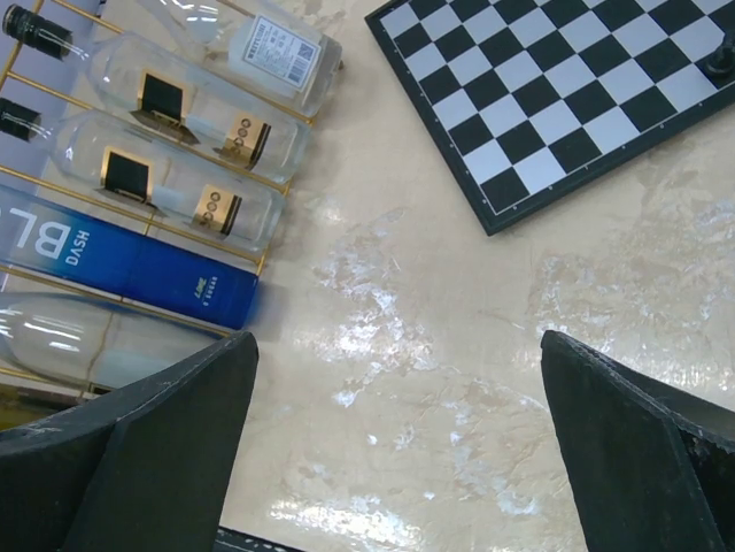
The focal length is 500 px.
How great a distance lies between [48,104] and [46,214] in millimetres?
122

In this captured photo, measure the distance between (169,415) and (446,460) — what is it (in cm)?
37.1

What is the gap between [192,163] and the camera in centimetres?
49.2

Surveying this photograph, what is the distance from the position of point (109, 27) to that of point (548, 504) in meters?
0.595

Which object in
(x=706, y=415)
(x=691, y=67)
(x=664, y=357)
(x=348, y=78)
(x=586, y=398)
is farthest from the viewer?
(x=348, y=78)

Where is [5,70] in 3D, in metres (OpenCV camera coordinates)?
(-0.331, -0.188, 0.477)

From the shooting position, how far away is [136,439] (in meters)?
0.087

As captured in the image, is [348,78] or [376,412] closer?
[376,412]

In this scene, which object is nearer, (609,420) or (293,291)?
(609,420)

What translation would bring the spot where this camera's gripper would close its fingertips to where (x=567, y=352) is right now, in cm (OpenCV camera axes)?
(4.2, -0.9, -2.6)

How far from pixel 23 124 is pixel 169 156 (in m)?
0.120

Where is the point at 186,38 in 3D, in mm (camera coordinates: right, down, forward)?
(-174, -229, 493)

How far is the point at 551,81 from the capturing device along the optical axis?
18.42 inches

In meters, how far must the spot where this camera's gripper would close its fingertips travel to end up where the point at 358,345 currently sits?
0.346

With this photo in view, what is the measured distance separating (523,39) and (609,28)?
81 mm

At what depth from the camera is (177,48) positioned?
526 mm

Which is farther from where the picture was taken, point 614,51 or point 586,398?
point 614,51

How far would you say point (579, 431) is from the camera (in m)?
0.113

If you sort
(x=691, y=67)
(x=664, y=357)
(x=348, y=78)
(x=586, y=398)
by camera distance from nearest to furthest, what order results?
(x=586, y=398)
(x=664, y=357)
(x=691, y=67)
(x=348, y=78)

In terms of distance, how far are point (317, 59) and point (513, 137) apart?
215 mm

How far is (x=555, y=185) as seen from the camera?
0.438 m

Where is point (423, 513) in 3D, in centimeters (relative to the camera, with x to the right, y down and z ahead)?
(4.8, 20.4, 42.3)

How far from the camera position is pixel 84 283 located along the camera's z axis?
45.4 centimetres

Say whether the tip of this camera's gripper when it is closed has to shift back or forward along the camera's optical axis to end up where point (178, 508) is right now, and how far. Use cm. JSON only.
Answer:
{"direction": "back", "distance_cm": 4.5}

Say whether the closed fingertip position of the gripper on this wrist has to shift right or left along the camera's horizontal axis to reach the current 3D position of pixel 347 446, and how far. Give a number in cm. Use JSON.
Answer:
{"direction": "left", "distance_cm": 2.6}

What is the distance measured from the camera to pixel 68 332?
451 mm

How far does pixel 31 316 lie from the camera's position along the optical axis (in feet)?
1.460
